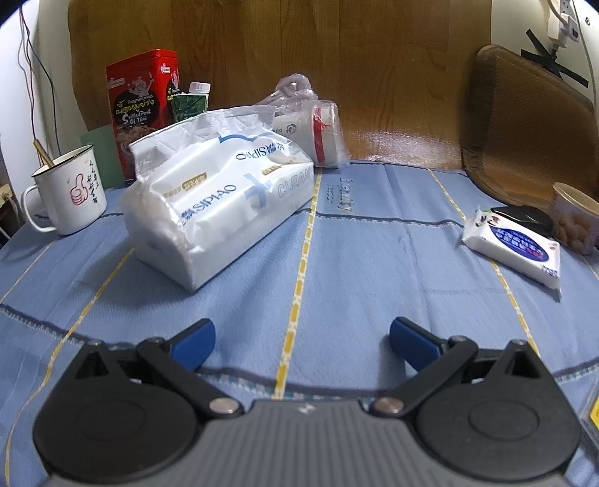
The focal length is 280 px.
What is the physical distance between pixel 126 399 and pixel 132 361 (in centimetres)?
2.9

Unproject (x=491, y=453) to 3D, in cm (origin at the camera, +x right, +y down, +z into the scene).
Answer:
(3.8, 4.1, 3.6)

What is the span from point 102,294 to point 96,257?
2.30 inches

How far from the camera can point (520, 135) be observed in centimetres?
34.0

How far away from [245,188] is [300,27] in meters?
0.323

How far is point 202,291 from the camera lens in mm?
172

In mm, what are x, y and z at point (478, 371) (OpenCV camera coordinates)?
(61, 42, 78)

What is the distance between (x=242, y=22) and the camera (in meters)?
0.307

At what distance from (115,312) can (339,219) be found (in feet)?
0.636

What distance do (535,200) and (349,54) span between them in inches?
13.42

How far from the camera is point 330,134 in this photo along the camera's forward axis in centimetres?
31.6

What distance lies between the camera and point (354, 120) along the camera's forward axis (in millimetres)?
405

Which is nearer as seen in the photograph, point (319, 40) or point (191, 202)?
point (191, 202)

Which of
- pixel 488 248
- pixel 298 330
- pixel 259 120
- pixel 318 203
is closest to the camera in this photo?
pixel 298 330

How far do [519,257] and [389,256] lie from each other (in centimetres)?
11.2

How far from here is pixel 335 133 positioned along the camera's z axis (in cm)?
31.6

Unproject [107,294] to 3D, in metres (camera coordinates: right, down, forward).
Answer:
(-0.147, 0.030, 0.167)

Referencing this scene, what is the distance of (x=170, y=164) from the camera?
160 mm

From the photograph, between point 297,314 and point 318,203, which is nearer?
point 297,314

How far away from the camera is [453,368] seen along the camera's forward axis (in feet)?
0.237

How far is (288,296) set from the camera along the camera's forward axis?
0.554 ft

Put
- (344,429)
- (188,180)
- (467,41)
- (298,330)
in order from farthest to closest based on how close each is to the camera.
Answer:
(467,41), (188,180), (298,330), (344,429)

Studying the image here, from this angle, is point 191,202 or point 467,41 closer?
point 191,202
